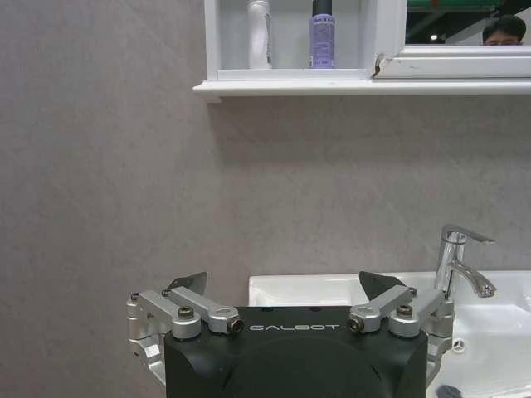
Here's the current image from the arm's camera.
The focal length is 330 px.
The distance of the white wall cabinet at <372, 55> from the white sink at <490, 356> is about 23.5 inches.
